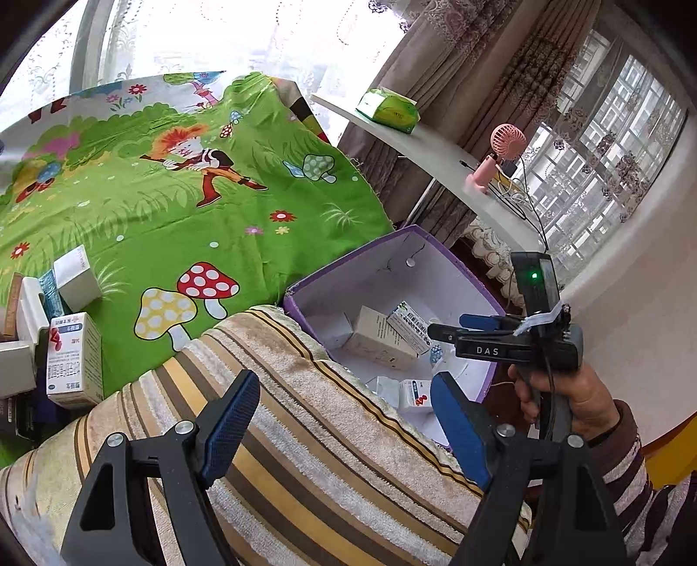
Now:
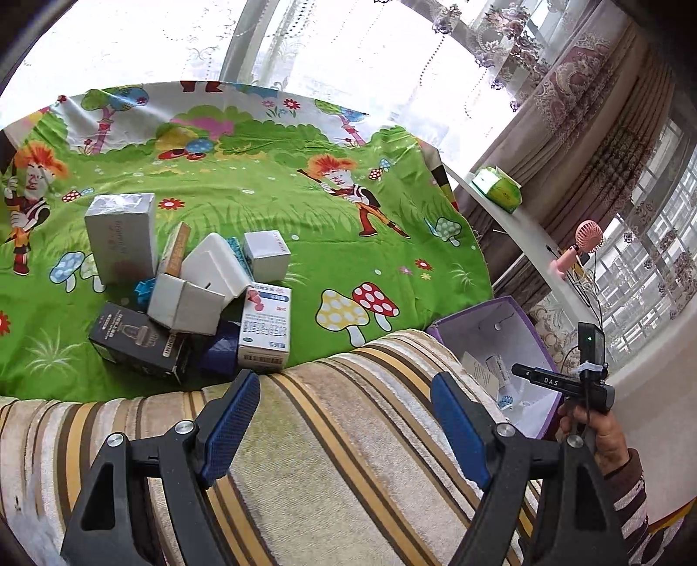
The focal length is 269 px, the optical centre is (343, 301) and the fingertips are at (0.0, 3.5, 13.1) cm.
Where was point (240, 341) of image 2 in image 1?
[47, 390]
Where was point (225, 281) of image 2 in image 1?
[29, 328]
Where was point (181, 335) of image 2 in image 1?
[13, 398]
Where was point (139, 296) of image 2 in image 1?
out of view
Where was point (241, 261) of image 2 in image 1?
[54, 294]
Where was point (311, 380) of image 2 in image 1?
[96, 423]
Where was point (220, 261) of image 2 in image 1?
[26, 307]
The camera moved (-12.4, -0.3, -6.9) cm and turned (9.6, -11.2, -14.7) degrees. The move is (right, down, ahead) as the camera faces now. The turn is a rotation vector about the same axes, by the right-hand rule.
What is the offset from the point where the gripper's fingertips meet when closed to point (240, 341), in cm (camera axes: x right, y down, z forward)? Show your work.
Same point in image 1: (47, 390)
Lens distortion: too large to triangulate
Estimated depth: about 19.1 cm
Right of the camera: about -7.8 cm
Down from the camera: about 3.0 cm
From the fingertips = (right, down, depth) - fingertips = (-7.8, 3.0, 19.1) - (0.0, 3.5, 13.1) = (-7.8, -0.5, 6.0) cm
Between the fingers? no
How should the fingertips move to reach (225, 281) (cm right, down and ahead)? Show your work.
Same point in image 1: (29, 328)
Lens distortion: too large to triangulate
Estimated depth: about 21.2 cm
Right of the camera: about -10.0 cm
Down from the camera: about -1.7 cm
From the fingertips = (right, down, depth) - fingertips = (-10.0, -1.7, 21.2) - (0.0, 3.5, 13.1) = (-10.0, -5.2, 8.1) cm
Between the fingers? no
